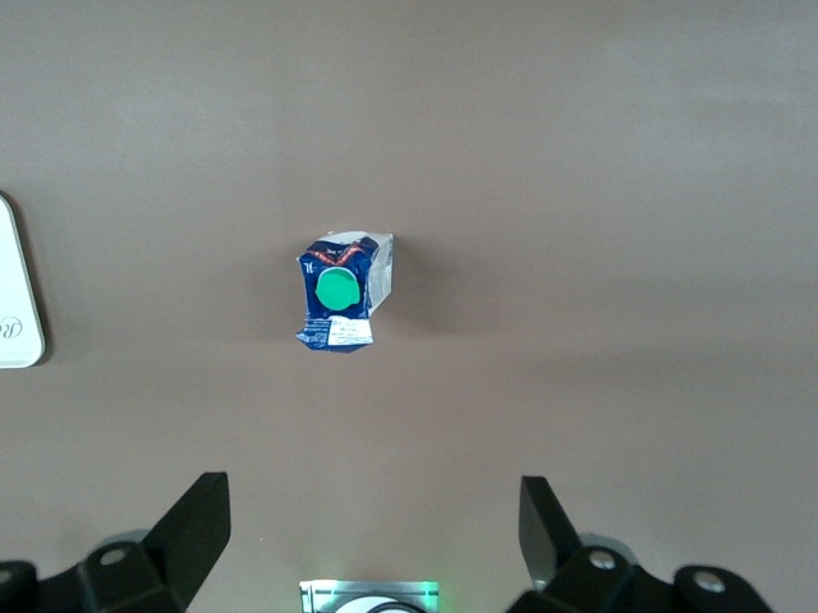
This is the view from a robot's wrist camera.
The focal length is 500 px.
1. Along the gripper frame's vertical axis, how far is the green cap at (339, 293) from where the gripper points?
4.5 cm up
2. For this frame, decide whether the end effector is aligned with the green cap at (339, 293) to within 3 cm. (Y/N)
N
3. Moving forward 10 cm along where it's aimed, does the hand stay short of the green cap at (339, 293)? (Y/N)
Y
